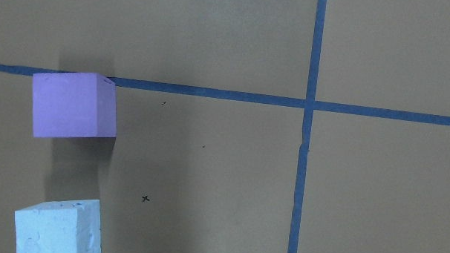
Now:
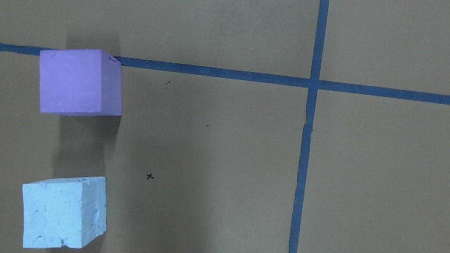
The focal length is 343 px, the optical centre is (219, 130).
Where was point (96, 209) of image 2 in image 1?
[91, 234]
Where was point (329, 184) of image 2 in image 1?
[325, 204]
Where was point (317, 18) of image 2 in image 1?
[312, 39]
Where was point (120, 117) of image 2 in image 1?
[115, 138]
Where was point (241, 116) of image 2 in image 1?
[238, 137]
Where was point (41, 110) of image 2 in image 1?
[35, 135]
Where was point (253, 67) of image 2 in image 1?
[249, 88]
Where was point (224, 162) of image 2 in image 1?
[221, 183]
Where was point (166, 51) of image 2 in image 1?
[162, 72]
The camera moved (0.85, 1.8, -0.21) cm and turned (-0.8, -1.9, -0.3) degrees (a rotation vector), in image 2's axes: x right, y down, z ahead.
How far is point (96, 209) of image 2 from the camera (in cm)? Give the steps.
Same point in image 1: (91, 234)
Lens distortion: small
Without the rotation = (91, 234) rotated by (0.8, 1.9, 0.3) degrees = (104, 227)
Parallax in y = 227 − 209 = 18 px
Pixels from centre = 227 − 130 = 97 px
Depth = (focal length × move down − pixels from centre × move ahead) / parallax = (343 × 1.8 − 97 × (-0.21)) / 18 = (617.4 − (-20.37)) / 18 = 637.77 / 18 = 35.4 cm
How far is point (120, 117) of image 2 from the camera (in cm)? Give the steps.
Same point in image 1: (115, 138)
Lens distortion: small
Without the rotation = (115, 138) rotated by (0.8, 1.9, 0.3) degrees = (127, 133)
Parallax in y = 133 − 117 = 16 px
Pixels from centre = 133 − 130 = 3 px
Depth = (focal length × move down − pixels from centre × move ahead) / parallax = (343 × 1.8 − 3 × (-0.21)) / 16 = (617.4 − (-0.63)) / 16 = 618.03 / 16 = 38.6 cm
